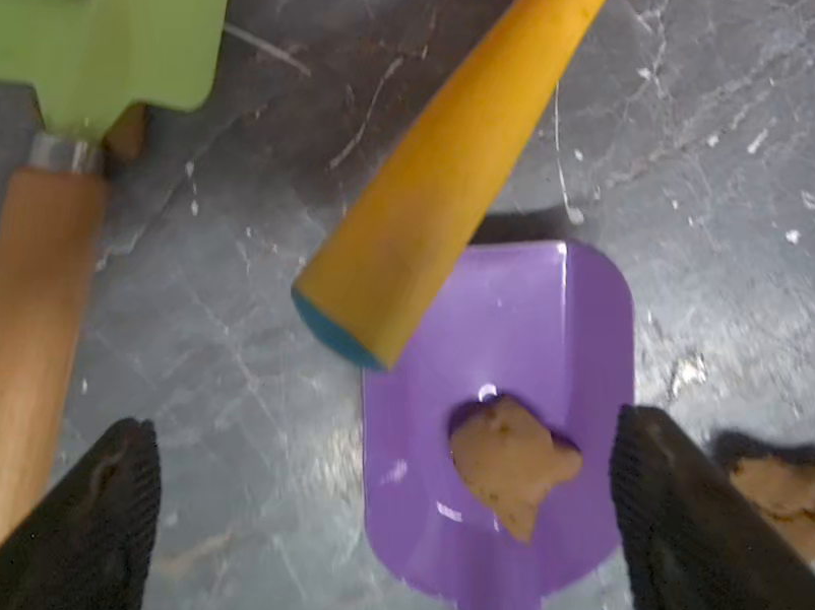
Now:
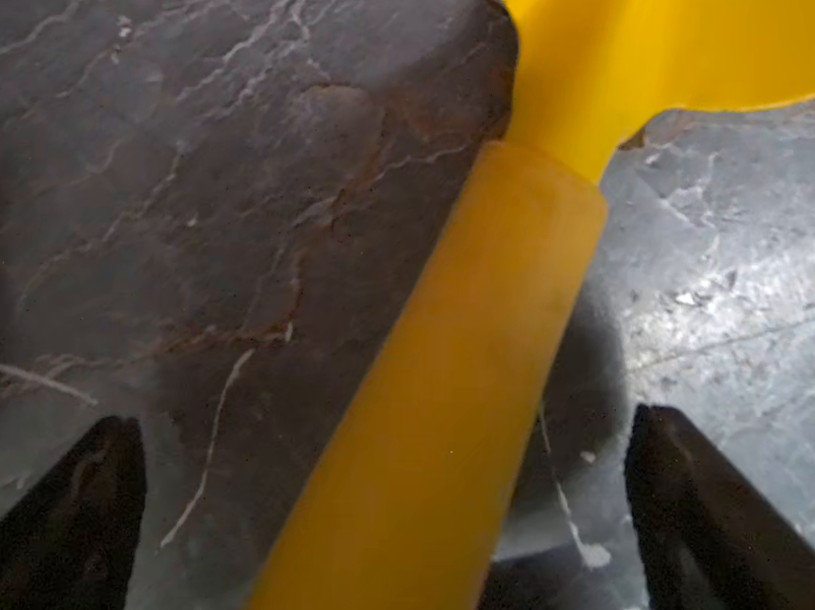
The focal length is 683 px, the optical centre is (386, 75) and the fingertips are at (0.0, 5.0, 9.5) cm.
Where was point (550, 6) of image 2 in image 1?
out of view
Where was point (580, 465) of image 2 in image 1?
[574, 159]
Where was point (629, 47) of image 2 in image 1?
out of view
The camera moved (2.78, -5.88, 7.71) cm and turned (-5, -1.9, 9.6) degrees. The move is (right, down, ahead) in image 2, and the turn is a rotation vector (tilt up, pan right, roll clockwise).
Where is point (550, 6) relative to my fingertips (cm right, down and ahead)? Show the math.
Same point in image 1: out of view, so can't triangulate
Depth ≈ 9.1 cm
Right of the camera = (x - centre x) * depth / focal length = (550 - 386) * 9.1 / 683 = 2.2 cm
Down from the camera = (y - centre y) * depth / focal length = (6 - 75) * 9.1 / 683 = -0.9 cm
From the fingertips = (right, down, depth) - fingertips = (2.2, -0.9, 9.1) - (0.0, 5.0, 9.5) = (2.2, -5.9, -0.4) cm
Would the fingertips close on that exact spot? no
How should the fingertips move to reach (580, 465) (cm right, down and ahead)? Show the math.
Same point in image 1: (574, 159)
Lens distortion: small
Corrected for the turn = (574, 159) rotated by (5, 1.9, -9.6) degrees = (604, 65)
Shift in y = 65 - 465 = -400 px
Pixels from centre = 65 - 75 = -10 px
Depth = (focal length * move down - pixels from centre * move ahead) / shift = (683 * (-5.88) - (-10) * 7.71) / (-400) = (-4016.04 - (-77.1)) / (-400) = -3938.94 / (-400) = 9.8 cm
Right of the camera ≈ 2.8 cm
Down from the camera ≈ 5.3 cm
From the fingertips = (right, down, depth) - fingertips = (2.8, 5.3, 9.8) - (0.0, 5.0, 9.5) = (2.8, 0.3, 0.3) cm
Would the fingertips close on that exact spot? maybe
